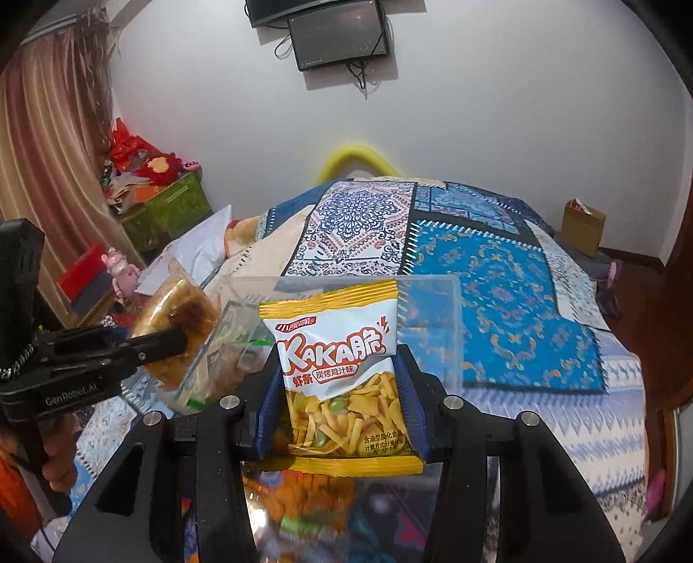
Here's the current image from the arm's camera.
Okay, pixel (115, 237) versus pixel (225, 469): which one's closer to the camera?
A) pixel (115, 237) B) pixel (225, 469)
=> B
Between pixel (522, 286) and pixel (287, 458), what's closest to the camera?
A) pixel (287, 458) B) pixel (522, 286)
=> A
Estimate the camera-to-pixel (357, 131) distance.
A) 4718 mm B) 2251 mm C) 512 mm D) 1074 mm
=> D
